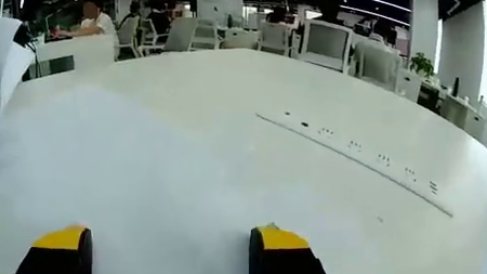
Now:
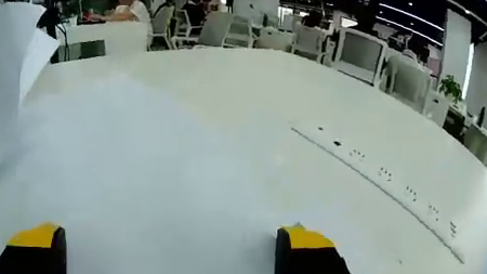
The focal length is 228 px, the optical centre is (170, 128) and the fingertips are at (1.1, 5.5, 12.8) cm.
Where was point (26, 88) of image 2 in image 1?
[5, 100]
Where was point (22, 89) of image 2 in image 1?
[2, 100]
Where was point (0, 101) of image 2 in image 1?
out of view
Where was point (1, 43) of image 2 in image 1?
out of view
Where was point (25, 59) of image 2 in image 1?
[4, 69]
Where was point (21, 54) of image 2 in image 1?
[0, 65]
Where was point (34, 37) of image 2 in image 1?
[11, 48]
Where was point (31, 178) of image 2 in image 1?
[11, 192]
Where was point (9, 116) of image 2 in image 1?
out of view
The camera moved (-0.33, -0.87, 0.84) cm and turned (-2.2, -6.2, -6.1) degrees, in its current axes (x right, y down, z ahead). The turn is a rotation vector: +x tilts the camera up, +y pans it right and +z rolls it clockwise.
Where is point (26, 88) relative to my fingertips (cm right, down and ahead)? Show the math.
Same point in image 1: (5, 100)
Lens distortion: too large to triangulate
Depth ≈ 16.2 cm
Right of the camera ≈ -12.1 cm
Down from the camera ≈ -3.4 cm
From the fingertips = (right, down, depth) − fingertips = (-12.1, -3.4, 16.2) − (1.1, 5.5, 12.8) = (-13.2, -8.9, 3.4) cm
Between the fingers? no
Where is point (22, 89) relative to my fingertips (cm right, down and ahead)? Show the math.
Same point in image 1: (2, 100)
Lens distortion: too large to triangulate
Depth ≈ 15.6 cm
Right of the camera ≈ -12.1 cm
Down from the camera ≈ -3.2 cm
From the fingertips = (right, down, depth) − fingertips = (-12.1, -3.2, 15.6) − (1.1, 5.5, 12.8) = (-13.2, -8.7, 2.8) cm
Between the fingers? no
